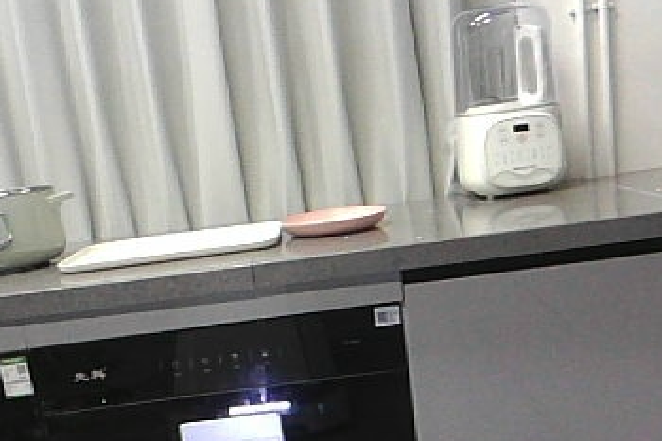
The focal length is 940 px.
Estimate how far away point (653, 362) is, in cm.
150.2
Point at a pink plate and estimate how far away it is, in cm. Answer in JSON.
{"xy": [345, 220], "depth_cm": 161.9}
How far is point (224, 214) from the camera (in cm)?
205.3
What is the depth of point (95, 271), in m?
1.562
